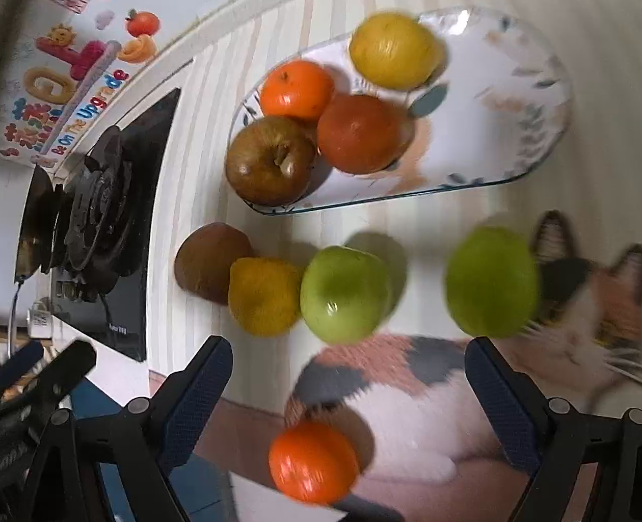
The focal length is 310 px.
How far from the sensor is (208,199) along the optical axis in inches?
12.34

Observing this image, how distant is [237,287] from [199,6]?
40.7 centimetres

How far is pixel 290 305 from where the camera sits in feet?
0.651

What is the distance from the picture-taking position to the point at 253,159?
191 millimetres

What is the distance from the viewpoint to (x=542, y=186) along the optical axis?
0.525 ft

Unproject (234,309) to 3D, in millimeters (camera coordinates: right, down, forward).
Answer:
(-58, 32, 205)

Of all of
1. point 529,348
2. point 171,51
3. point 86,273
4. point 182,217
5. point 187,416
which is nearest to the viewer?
point 187,416

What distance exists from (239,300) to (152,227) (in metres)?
0.247

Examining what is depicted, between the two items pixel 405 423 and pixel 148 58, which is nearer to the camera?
pixel 405 423

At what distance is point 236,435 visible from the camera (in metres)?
0.260

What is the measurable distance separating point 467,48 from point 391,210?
0.145m

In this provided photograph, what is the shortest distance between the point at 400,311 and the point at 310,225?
0.096m

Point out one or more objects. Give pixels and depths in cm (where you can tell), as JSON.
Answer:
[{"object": "oval glass plate", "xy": [512, 121]}, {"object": "small orange", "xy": [313, 460], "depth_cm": 17.1}, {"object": "yellow orange", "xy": [264, 297], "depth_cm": 19.5}, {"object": "brighter tangerine", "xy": [297, 89], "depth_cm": 20.4}, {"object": "cat-shaped mat", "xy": [543, 366], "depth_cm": 14.8}, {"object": "brown fruit", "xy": [209, 261], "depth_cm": 22.2}]

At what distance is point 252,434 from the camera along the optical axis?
0.250 m

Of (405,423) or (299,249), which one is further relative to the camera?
(299,249)

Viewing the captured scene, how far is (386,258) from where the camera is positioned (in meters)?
0.210

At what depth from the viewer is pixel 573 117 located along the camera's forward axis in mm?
148

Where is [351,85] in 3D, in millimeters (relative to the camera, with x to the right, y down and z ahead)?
(23, -146, 233)
